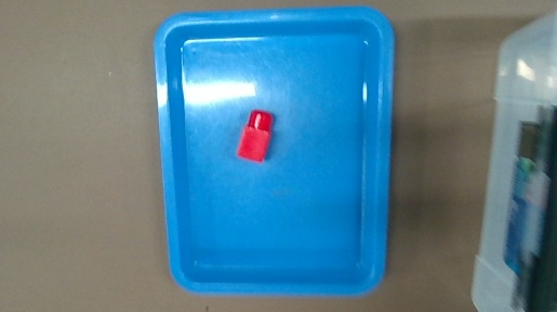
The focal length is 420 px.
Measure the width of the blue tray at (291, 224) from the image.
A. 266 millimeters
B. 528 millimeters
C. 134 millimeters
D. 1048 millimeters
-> A.
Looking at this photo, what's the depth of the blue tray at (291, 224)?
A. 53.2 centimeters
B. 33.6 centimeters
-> A.
